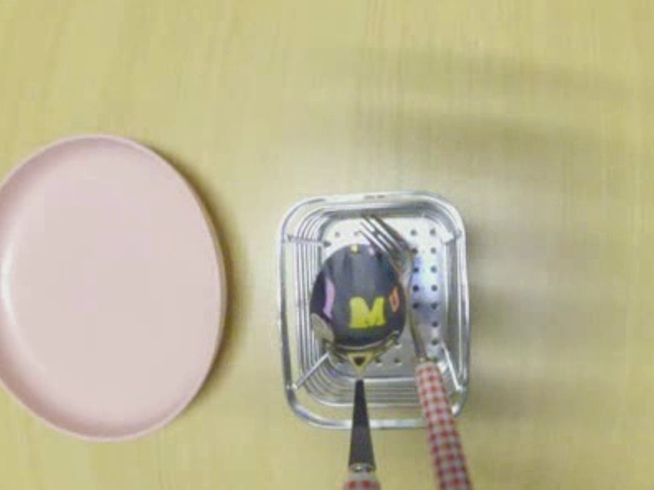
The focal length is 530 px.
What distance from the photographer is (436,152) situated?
0.309 meters

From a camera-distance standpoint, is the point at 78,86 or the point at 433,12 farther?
the point at 78,86

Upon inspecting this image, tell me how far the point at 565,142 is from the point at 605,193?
0.043 metres

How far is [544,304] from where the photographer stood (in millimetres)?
290

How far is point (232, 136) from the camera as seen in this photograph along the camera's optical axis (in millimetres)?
328

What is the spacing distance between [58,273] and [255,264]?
0.470ft

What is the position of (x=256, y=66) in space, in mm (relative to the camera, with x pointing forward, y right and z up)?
(331, -48, 135)

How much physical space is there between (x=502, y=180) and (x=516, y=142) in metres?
0.030

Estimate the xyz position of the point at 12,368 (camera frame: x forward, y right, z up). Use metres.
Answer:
(0.319, -0.226, -0.091)

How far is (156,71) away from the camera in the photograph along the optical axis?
1.117ft

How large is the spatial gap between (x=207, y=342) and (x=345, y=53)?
0.730 feet

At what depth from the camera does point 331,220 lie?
309 mm

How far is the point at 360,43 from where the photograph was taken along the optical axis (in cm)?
32.3

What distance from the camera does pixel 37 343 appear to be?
332 millimetres

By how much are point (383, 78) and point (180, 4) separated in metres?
0.169

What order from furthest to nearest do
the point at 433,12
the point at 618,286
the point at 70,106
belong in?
the point at 70,106, the point at 433,12, the point at 618,286

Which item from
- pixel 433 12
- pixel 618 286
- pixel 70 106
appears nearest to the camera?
pixel 618 286

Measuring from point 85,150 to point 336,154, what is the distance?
0.163 metres

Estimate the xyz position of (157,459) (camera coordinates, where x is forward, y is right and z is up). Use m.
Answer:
(0.320, -0.119, -0.162)

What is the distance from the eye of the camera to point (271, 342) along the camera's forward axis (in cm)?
31.6

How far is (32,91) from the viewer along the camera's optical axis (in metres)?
0.355

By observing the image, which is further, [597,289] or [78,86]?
[78,86]

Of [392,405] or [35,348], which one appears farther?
[35,348]
